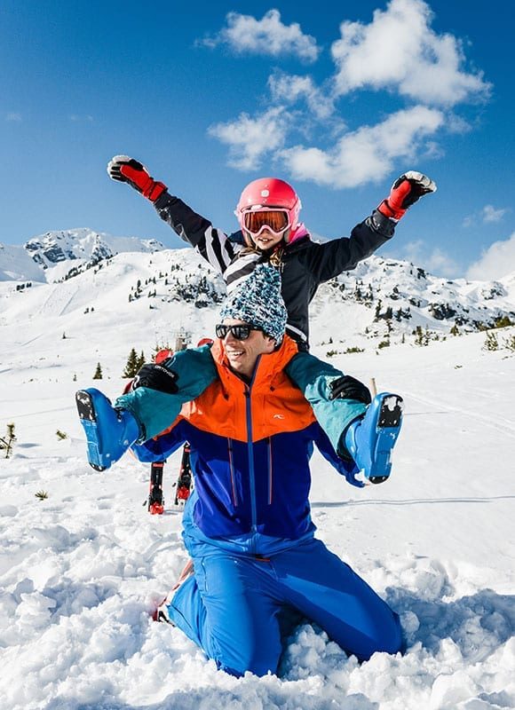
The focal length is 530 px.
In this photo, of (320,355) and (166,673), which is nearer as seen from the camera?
(166,673)

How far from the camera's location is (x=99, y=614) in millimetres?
2668

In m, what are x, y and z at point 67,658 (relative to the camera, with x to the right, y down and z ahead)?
(-0.83, 1.33, 2.30)

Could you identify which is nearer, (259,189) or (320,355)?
(259,189)

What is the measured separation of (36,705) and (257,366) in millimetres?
1651

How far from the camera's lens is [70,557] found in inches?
128

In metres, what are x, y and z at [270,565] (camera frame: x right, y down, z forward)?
(0.07, 1.08, 2.69)

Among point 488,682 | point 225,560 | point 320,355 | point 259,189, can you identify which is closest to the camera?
point 488,682

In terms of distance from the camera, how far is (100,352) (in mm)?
43219

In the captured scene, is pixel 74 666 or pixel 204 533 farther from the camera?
pixel 204 533

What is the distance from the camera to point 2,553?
3.25m

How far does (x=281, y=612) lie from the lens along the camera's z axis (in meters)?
2.75

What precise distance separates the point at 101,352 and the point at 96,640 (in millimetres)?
42767

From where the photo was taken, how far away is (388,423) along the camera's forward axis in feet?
6.43

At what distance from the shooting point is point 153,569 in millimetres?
3232

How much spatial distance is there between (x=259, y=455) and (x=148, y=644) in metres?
1.02

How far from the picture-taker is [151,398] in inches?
92.8

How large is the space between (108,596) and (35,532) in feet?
2.87

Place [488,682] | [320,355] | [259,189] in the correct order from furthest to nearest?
[320,355] → [259,189] → [488,682]

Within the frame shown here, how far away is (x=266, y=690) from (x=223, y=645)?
1.03 ft

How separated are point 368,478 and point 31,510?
309 cm

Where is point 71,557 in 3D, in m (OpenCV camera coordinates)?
(-1.15, 1.26, 3.26)

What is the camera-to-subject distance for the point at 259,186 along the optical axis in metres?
3.53
